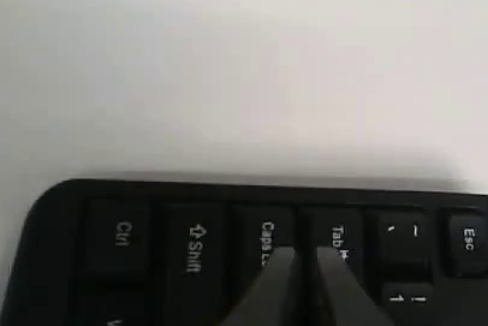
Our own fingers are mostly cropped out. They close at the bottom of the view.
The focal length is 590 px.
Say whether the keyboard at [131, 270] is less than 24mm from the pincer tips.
No.

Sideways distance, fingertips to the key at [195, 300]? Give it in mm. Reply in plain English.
My estimate is 27mm to the left.

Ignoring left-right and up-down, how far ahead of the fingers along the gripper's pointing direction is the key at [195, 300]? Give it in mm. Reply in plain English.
Roughly 26mm.

